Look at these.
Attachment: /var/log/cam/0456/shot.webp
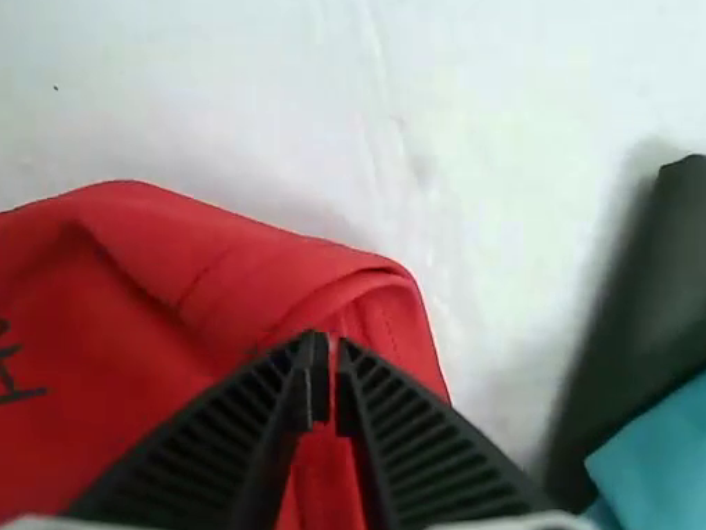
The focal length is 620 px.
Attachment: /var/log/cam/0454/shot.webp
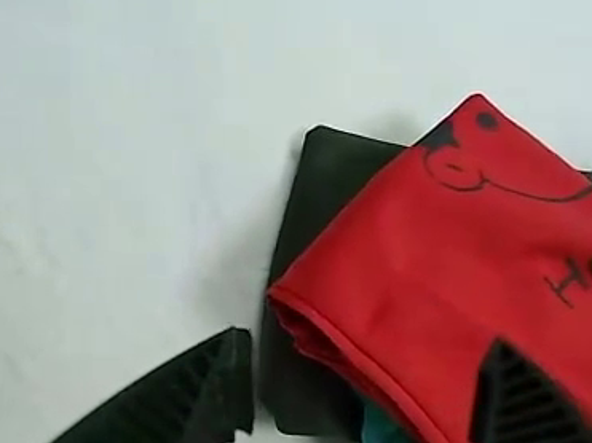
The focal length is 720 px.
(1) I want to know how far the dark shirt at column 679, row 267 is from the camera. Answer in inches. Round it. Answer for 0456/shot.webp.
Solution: 6 inches.
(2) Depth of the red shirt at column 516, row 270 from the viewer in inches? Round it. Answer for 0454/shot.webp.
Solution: 11 inches.
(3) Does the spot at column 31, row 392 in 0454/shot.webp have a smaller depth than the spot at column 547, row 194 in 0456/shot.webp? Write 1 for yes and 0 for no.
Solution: 0
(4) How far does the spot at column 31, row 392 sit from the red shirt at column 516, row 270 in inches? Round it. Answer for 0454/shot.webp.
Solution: 9 inches.
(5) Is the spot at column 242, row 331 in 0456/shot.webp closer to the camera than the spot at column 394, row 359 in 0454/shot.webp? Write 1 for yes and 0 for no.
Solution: 1
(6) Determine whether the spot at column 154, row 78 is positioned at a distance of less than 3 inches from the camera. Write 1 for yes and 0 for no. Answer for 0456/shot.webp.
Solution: 0
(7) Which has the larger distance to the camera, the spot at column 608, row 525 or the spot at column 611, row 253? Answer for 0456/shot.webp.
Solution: The spot at column 611, row 253.
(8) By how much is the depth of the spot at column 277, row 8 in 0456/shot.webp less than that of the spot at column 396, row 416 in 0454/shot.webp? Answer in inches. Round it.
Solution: 5 inches.
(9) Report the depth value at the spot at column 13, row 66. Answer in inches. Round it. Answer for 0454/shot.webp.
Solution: 14 inches.
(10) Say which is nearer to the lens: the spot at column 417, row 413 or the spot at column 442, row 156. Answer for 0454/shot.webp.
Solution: The spot at column 417, row 413.
